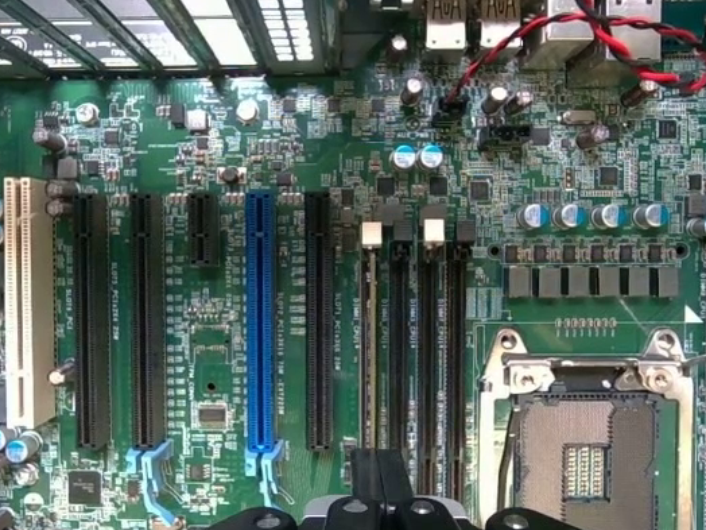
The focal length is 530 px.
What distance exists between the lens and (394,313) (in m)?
0.190

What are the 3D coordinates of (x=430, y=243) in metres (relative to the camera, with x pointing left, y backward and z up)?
(-0.025, -0.174, 0.007)

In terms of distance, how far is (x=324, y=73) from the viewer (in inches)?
7.41

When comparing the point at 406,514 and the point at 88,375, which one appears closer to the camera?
the point at 406,514

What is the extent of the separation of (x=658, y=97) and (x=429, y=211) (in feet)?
0.303

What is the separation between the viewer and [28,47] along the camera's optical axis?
0.542ft

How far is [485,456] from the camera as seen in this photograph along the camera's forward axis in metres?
0.192

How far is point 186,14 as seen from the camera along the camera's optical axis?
0.472 feet

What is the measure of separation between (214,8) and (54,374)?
131 millimetres

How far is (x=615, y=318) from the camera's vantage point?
0.192 meters

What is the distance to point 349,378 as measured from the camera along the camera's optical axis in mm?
192

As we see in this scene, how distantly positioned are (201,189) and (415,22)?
3.78 inches

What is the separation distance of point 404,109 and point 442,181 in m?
0.029

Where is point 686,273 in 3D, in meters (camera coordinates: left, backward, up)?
(-0.119, -0.193, -0.003)

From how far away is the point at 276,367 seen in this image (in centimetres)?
19.1

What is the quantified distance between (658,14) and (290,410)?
0.174m

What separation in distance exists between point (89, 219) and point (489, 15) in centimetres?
15.1

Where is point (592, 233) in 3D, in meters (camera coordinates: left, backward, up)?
(-0.085, -0.192, 0.011)

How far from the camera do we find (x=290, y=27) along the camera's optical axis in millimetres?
151

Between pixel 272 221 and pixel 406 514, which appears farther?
pixel 272 221
